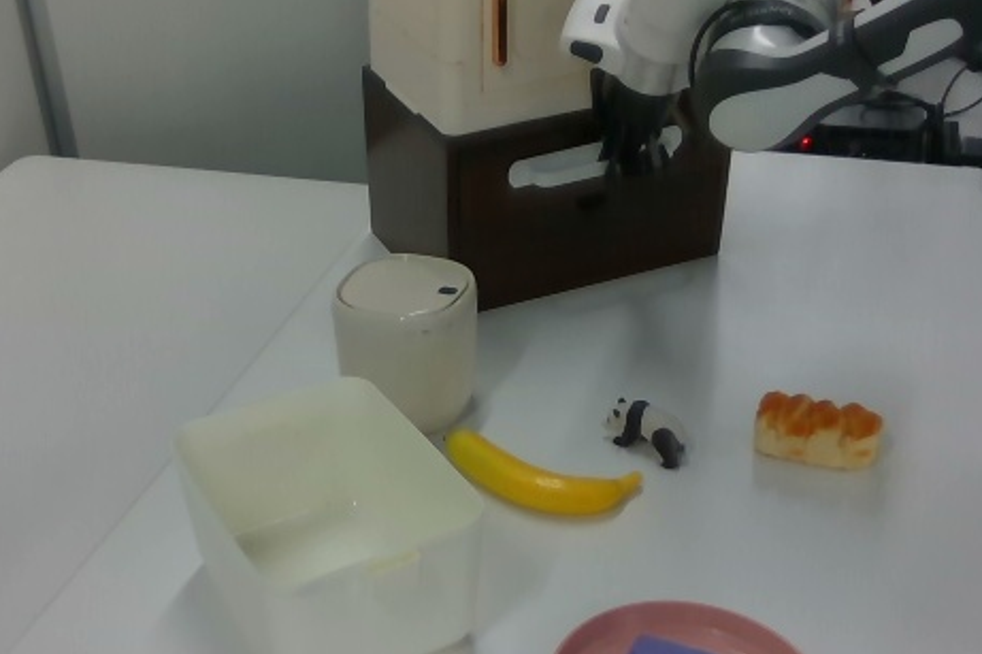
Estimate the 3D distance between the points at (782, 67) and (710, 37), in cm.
13.9
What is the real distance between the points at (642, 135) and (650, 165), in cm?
3.0
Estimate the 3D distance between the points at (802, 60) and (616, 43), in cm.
20.6
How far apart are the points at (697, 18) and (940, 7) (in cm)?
21.6
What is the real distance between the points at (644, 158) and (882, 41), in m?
0.33
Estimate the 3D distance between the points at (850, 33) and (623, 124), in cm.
32.0
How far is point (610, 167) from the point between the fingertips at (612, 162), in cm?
2.3
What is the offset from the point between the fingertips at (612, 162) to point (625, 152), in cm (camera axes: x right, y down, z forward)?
0.3, 0.2, -5.4
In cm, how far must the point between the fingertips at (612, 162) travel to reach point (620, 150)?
6.6
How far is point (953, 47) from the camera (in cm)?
97.2
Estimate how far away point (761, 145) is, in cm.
109.0
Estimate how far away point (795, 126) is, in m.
1.07
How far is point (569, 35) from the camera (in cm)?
119.8
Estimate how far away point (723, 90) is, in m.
1.06
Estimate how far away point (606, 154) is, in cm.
138.5
